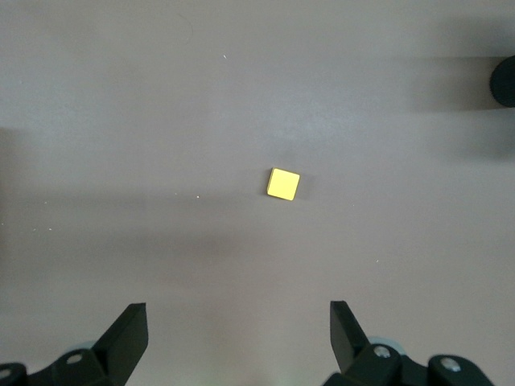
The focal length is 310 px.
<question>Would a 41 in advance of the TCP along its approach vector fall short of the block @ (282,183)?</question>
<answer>nope</answer>
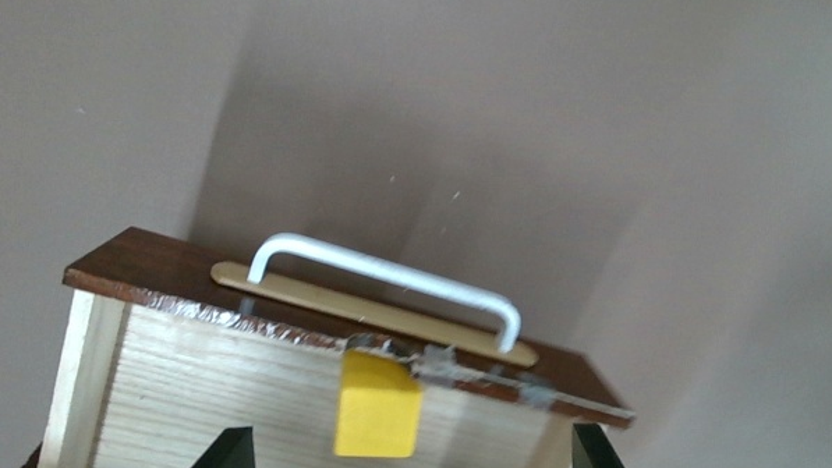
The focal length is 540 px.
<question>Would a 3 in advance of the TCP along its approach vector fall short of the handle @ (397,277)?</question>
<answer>yep</answer>
